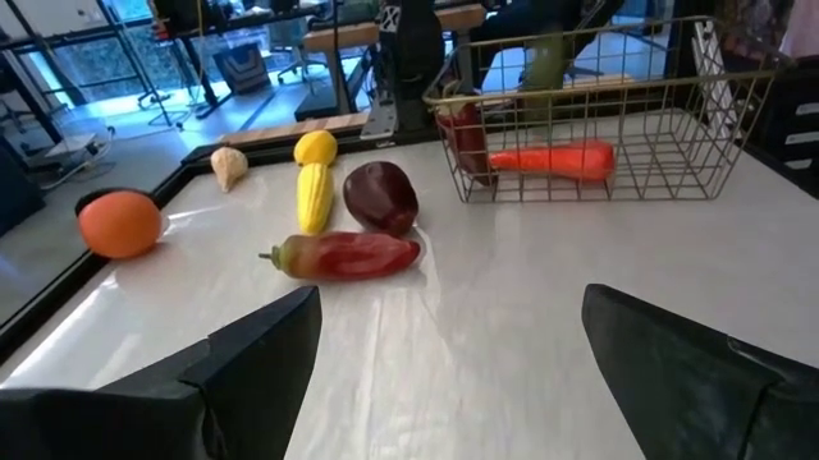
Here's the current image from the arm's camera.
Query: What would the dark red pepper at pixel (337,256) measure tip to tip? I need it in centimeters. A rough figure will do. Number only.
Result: 14
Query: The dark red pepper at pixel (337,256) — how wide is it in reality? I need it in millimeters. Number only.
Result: 42
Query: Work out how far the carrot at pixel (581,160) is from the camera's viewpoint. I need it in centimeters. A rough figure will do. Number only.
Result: 40
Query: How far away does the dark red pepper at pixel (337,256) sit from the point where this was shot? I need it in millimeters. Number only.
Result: 361
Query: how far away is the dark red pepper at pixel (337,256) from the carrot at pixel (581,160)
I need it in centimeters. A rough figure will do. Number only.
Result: 25
